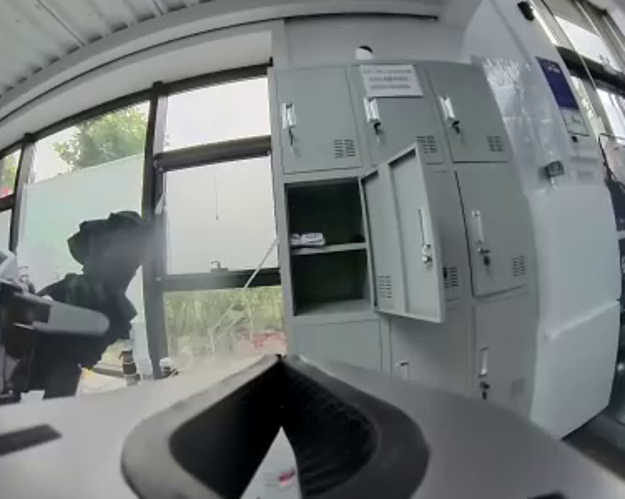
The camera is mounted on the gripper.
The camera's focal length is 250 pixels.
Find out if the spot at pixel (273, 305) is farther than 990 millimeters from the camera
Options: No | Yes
Yes
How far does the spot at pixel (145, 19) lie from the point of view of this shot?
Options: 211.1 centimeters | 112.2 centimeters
112.2 centimeters
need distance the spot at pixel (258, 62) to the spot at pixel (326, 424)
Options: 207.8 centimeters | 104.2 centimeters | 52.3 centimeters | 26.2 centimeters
207.8 centimeters
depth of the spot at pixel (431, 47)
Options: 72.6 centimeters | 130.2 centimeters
130.2 centimeters
